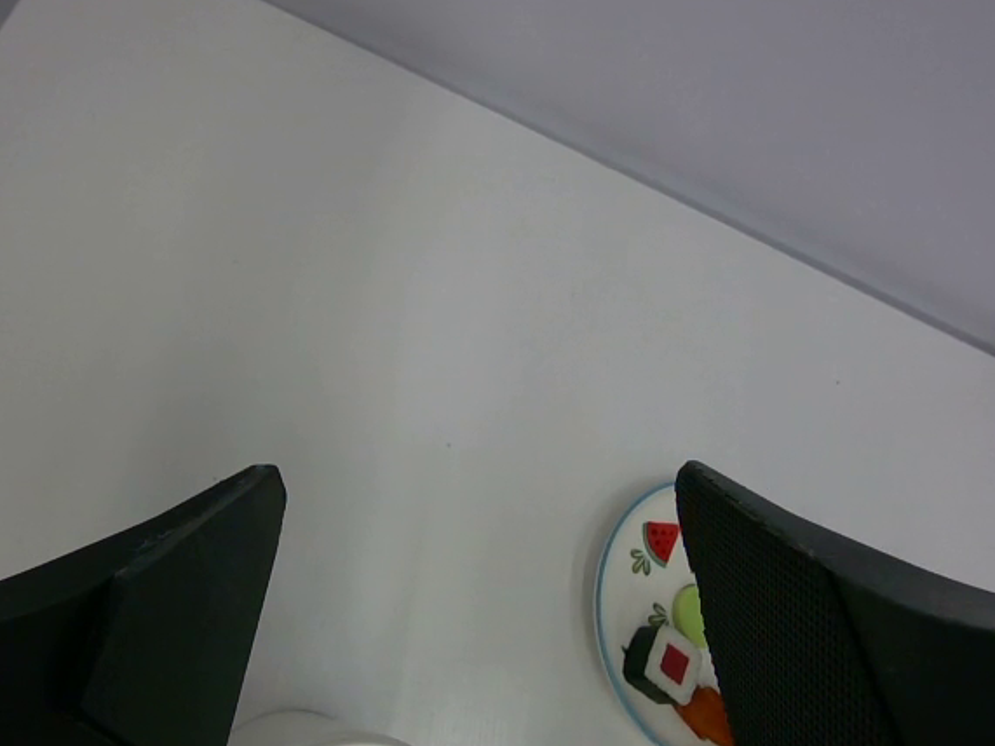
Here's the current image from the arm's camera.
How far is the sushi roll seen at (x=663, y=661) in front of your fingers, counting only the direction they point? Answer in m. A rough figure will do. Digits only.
0.07
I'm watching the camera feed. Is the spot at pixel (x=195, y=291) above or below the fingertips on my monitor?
Above.
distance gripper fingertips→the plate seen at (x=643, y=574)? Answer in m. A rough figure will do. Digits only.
0.38
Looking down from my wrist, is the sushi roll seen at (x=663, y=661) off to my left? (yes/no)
No.
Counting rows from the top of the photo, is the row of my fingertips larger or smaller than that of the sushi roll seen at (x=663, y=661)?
Smaller.
